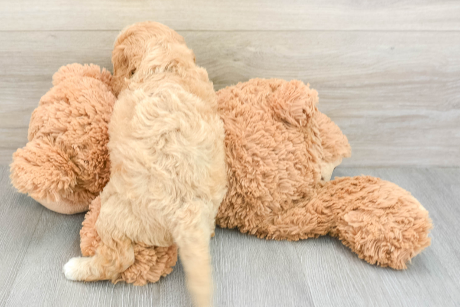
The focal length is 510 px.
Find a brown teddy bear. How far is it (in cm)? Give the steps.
Pixel: (255, 168)
Edges: (28, 135), (427, 212)
Apparent size = √((427 - 28)² + (212 - 135)²) = 406 px
Physical size ≈ 45.0 cm
Depth = focal length · physical size / apparent size = 510 · 45.0 / 406 = 56.5 cm
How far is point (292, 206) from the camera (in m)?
0.567
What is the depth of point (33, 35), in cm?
63.9
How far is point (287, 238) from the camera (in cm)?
57.1
